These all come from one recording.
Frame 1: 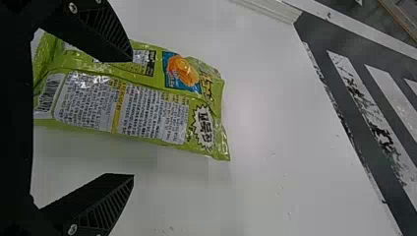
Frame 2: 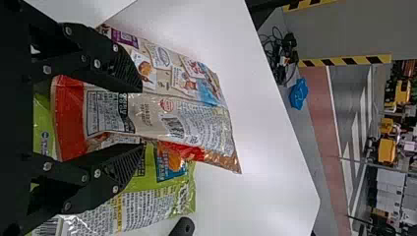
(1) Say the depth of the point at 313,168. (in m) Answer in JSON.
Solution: {"answer_m": 3.212}
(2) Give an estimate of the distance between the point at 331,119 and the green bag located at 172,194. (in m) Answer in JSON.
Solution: {"answer_m": 3.960}
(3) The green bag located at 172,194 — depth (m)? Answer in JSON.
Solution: {"answer_m": 0.312}
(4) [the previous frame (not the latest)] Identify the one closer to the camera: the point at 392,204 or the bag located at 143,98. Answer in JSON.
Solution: {"answer": "bag located at 143,98"}
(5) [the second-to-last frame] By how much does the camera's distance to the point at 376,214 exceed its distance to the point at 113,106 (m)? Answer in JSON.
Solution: {"answer_m": 0.140}
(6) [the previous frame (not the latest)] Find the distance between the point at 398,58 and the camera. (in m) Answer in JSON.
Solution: {"answer_m": 3.705}
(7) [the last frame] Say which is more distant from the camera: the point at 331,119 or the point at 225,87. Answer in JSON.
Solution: {"answer": "point at 331,119"}
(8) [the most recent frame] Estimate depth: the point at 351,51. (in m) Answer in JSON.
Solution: {"answer_m": 1.912}
